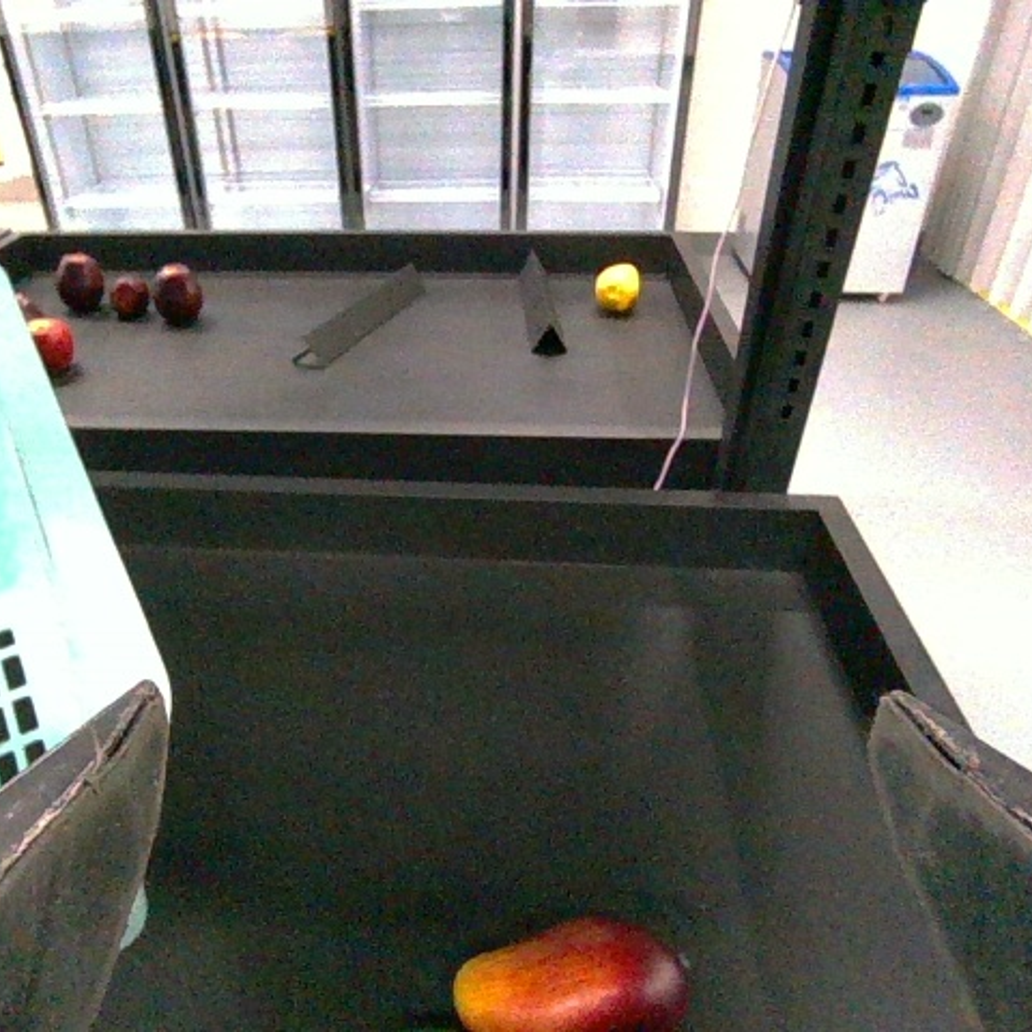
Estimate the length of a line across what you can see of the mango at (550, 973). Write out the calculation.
True size ≈ 12.2 cm
Opposite edges: (456, 973), (686, 973)
Size in pixels = 686 − 456 = 230 px
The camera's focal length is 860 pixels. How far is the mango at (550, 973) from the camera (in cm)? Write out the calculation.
Depth = focal length × true size ÷ size in pixels = 860 × 12.2 ÷ 230 = 45.6 cm
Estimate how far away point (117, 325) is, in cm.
131.0
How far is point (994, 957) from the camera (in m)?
0.080
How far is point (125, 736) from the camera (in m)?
0.087
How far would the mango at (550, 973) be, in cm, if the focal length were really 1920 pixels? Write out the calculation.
Depth = focal length × true size ÷ size in pixels = 1920 × 12.2 ÷ 230 = 101.8 cm
